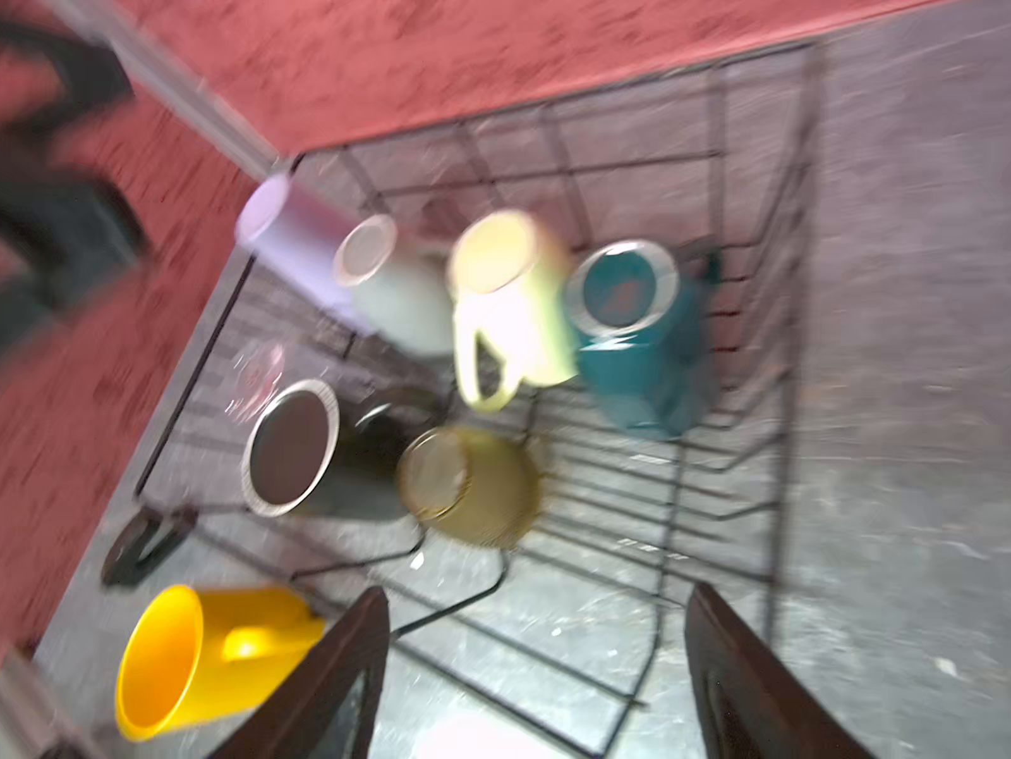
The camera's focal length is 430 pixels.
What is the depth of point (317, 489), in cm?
25.4
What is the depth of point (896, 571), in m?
0.228
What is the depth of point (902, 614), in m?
0.221
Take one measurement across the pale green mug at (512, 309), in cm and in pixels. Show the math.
Real size ≈ 11.5 cm
Edge pixels: (505, 209), (519, 387)
Size in the image = sqrt((519 - 505)^2 + (387 - 209)^2) = 179 px
